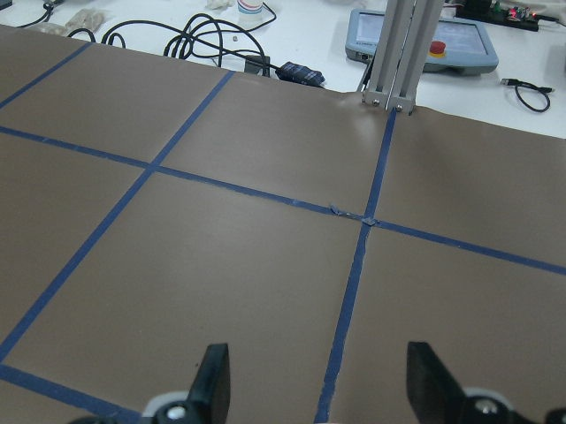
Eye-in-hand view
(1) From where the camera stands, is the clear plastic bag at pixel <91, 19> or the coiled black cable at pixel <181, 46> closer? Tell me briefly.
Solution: Going with the coiled black cable.
